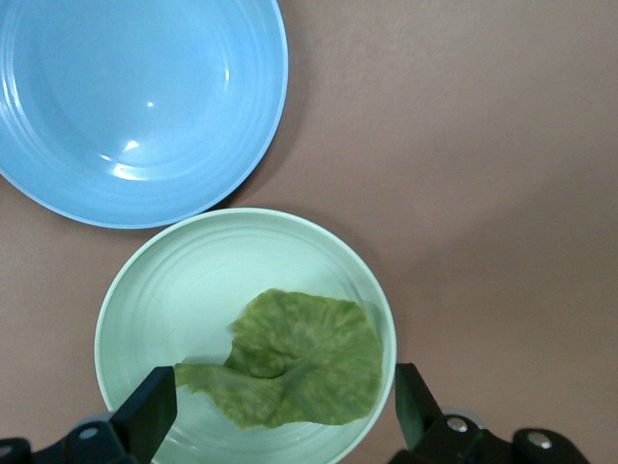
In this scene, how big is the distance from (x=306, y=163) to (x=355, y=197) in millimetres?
42

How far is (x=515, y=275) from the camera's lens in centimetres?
27.4

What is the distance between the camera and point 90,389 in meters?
0.27

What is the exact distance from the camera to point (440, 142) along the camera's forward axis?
259mm

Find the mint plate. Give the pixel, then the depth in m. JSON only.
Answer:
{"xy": [183, 290], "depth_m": 0.260}

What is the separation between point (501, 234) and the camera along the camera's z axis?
0.27 m

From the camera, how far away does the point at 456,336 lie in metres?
0.28

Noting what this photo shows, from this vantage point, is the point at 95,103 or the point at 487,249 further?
the point at 487,249

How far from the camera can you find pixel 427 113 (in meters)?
0.26

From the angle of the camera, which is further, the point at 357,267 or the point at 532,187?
the point at 532,187

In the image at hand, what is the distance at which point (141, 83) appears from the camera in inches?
9.53

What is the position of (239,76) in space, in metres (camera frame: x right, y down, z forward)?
(-0.046, -0.100, 0.238)

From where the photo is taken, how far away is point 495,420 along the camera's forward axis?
11.34 inches

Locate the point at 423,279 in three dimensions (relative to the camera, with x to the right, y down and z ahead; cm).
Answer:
(8.2, 3.4, 27.2)

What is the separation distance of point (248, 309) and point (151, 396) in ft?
0.42

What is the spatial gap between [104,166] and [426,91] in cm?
22.2

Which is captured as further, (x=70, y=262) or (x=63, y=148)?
(x=70, y=262)

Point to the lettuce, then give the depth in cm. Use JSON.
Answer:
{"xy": [300, 362], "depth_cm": 26.5}

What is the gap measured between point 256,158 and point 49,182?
132mm
